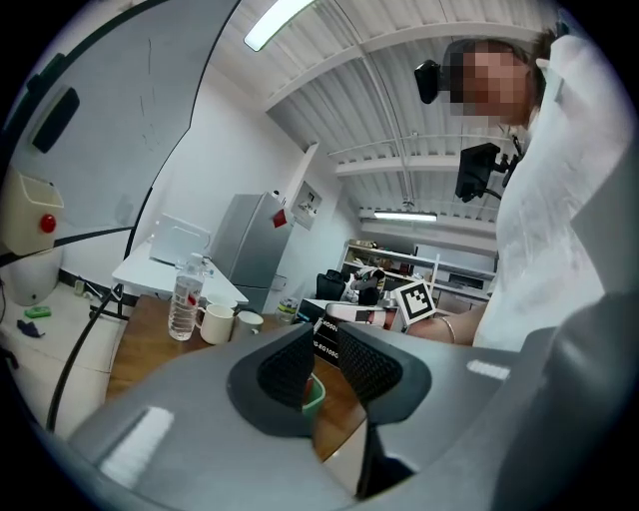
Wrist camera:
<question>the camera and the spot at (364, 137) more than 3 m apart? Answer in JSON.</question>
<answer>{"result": false}</answer>
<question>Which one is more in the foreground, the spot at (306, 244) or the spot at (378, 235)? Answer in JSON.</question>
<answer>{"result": "spot at (306, 244)"}</answer>
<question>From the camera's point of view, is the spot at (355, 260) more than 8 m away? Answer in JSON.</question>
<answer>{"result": false}</answer>
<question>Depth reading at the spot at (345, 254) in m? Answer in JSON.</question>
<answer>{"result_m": 3.53}</answer>
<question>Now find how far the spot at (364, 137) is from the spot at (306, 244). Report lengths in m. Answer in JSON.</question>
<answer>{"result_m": 1.94}</answer>
